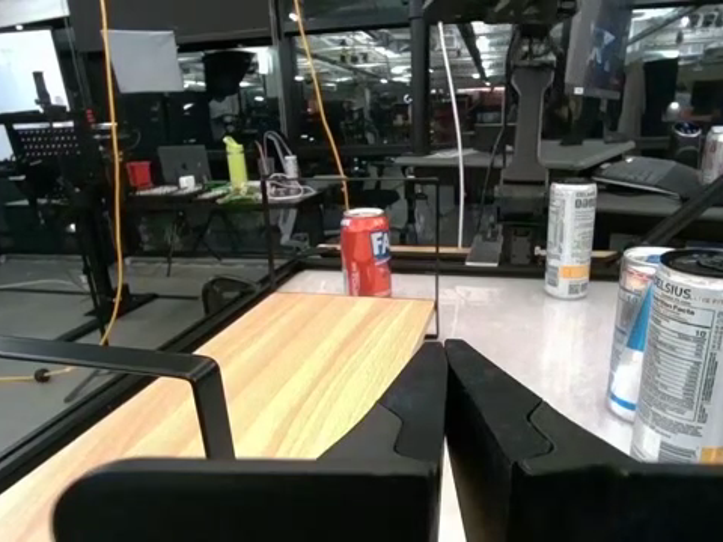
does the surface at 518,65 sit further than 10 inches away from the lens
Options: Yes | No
Yes
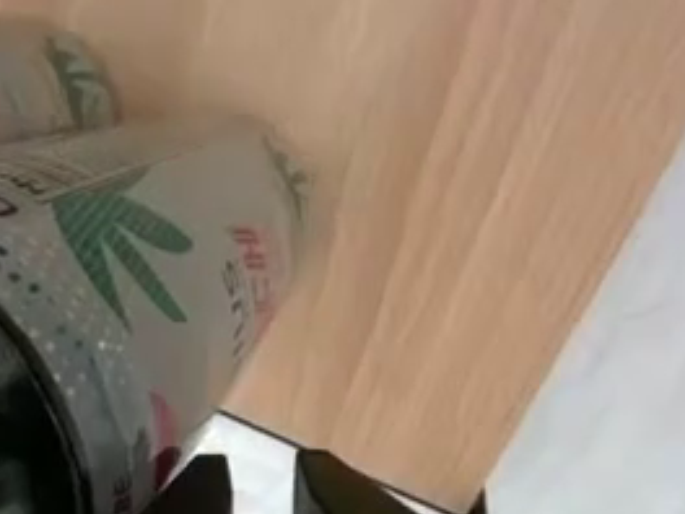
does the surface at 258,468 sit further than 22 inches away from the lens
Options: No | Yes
No
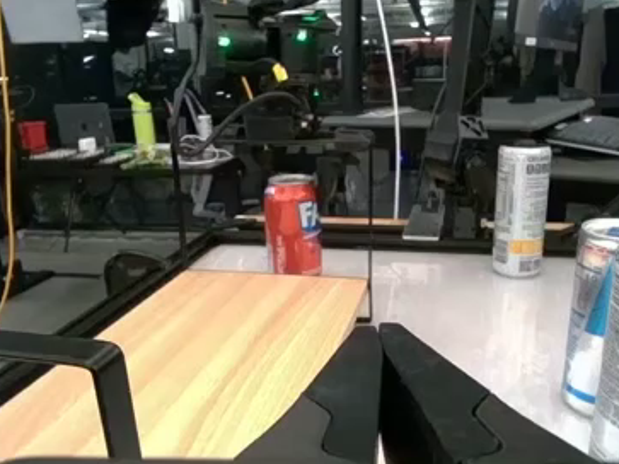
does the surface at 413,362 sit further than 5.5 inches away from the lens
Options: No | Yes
No
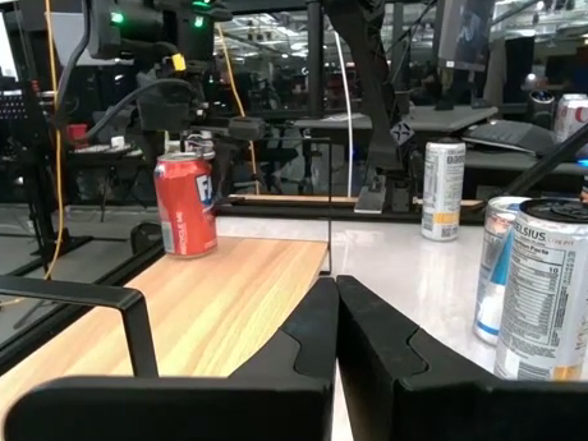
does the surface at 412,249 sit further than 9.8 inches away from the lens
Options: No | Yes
Yes
